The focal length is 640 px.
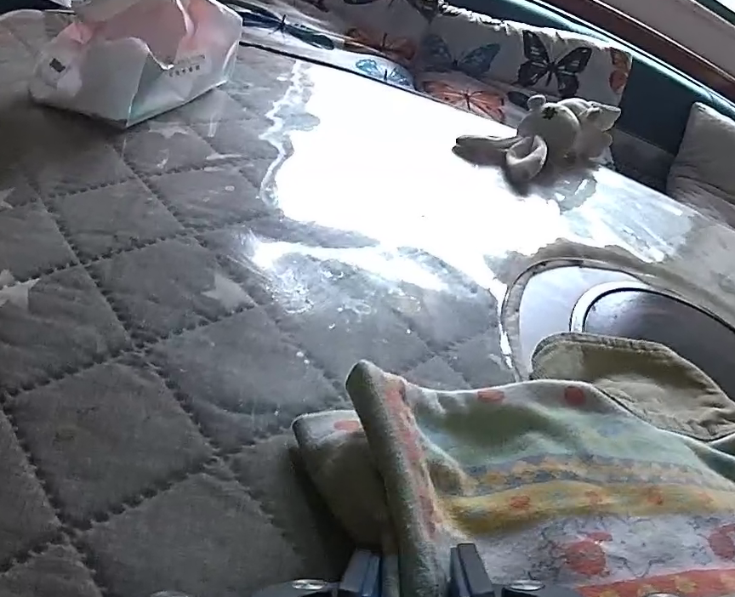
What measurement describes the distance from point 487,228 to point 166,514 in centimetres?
26.5

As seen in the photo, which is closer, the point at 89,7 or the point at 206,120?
the point at 89,7

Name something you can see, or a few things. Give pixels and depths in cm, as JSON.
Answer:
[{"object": "plush rabbit", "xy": [539, 138], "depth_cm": 48.4}, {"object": "tissue pack", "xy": [139, 54], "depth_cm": 31.6}, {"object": "small patterned garment", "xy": [649, 486], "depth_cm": 19.7}]

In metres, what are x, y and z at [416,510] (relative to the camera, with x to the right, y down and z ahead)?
(0.012, 0.053, 0.153)

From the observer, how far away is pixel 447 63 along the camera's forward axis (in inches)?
63.23

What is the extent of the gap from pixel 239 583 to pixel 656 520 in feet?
0.44

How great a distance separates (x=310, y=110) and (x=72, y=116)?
0.17 meters

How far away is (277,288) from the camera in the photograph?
260 mm

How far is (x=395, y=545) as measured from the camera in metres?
0.15

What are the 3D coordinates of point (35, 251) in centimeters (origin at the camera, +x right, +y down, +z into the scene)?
(-13.5, -2.4, 23.3)

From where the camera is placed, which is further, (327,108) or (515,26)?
(515,26)

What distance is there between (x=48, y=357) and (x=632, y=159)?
188.7cm

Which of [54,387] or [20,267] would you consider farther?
[20,267]

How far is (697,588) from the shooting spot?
6.49 inches

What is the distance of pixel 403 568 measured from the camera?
143mm

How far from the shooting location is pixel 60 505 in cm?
15.3

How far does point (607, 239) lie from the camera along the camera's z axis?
0.43 metres

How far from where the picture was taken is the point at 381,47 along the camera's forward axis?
1.58m
